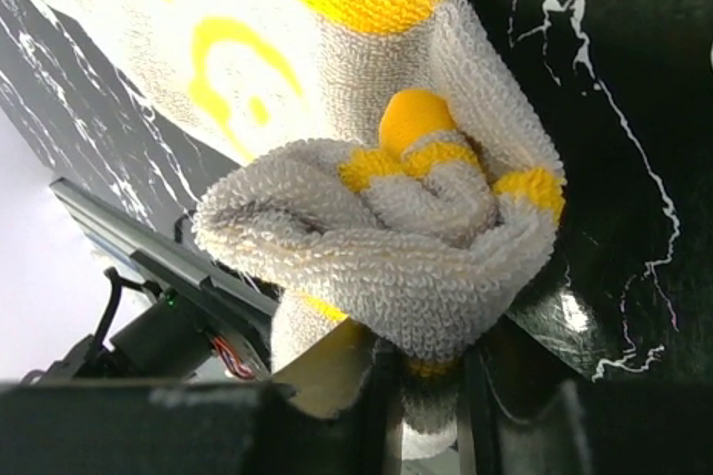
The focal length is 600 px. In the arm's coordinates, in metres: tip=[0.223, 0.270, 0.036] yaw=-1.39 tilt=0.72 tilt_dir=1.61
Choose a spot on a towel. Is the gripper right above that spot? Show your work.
Towel: pixel (385, 224)
Spot straight below the gripper: (492, 218)
Gap right in the image ≈ 0.005 m, ignoring height (the point only appears left of the landing spot because of the viewpoint)
Gap up in the image ≈ 0.037 m
Image right, in the arm's axes = (cos(yaw), sin(yaw)) = (cos(-1.39), sin(-1.39)) = (0.180, -0.984)
Image up, in the arm's axes = (-sin(yaw), cos(yaw)) = (0.984, 0.180)
Move = gap right · image right + gap up · image up = 0.005 · (0.180, -0.984) + 0.037 · (0.984, 0.180) = (0.037, 0.002) m
Target = tip + move = (0.223, 0.270) + (0.037, 0.002) = (0.260, 0.272) m
Length of the move = √(0.037² + 0.002²) = 0.037 m
Lined up (within 0.02 m)? 0.037 ≥ 0.02, so no
